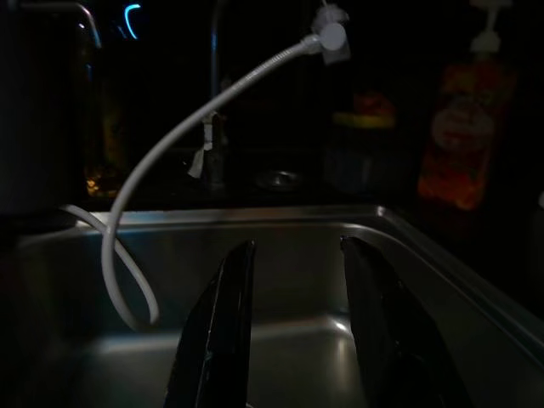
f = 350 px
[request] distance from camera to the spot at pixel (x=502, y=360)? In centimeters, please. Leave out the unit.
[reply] 31.0
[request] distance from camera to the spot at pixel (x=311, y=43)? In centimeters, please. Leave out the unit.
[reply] 38.1
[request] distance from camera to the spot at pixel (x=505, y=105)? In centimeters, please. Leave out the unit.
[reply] 45.6
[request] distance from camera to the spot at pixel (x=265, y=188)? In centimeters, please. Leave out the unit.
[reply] 54.8
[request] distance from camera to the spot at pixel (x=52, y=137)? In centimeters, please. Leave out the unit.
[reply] 41.7
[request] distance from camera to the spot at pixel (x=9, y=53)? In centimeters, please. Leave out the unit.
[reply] 35.5
